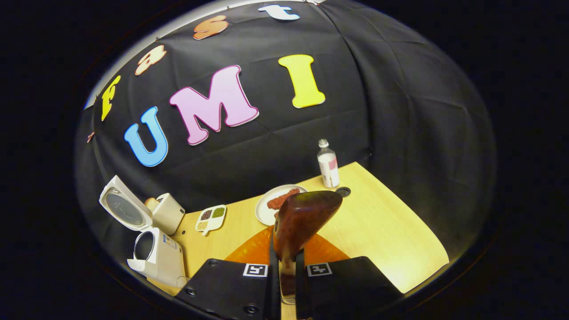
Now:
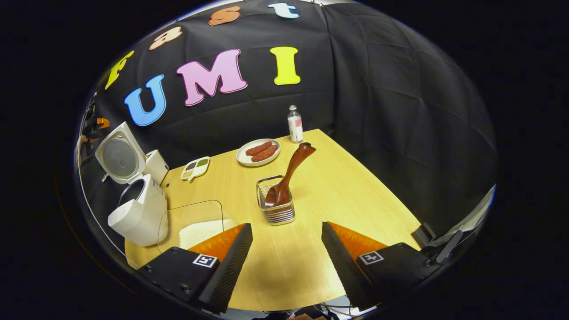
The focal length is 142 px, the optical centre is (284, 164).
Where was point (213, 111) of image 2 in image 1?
[223, 150]
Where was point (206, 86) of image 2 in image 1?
[208, 118]
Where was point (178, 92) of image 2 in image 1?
[177, 128]
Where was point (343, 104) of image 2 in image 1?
[380, 122]
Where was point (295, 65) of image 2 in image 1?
[314, 78]
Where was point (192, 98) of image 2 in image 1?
[194, 135]
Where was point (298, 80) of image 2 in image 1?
[322, 98]
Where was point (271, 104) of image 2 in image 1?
[294, 134]
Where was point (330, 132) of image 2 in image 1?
[367, 158]
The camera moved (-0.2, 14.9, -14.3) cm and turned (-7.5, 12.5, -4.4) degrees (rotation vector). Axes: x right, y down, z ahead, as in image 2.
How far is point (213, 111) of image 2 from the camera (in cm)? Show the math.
Match in image 1: (223, 150)
Lens distortion: too large to triangulate
Estimated depth ≈ 63.7 cm
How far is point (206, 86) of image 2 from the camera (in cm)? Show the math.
Match in image 1: (208, 118)
Lens distortion: too large to triangulate
Estimated depth ≈ 53.8 cm
